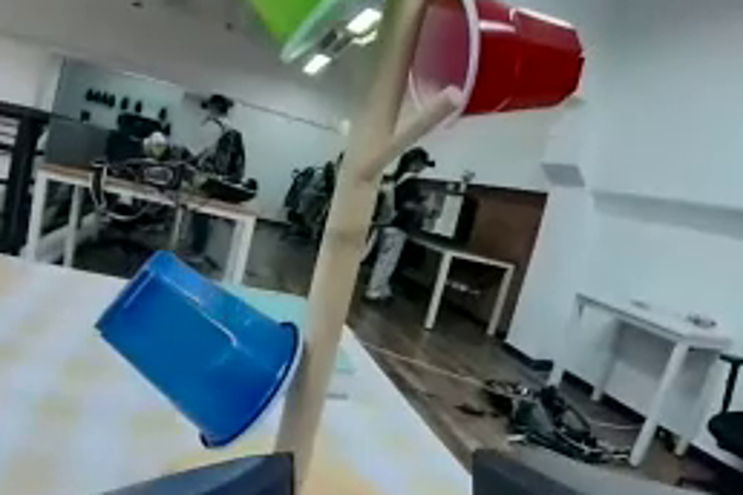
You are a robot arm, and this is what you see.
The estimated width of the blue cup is 5.4cm.
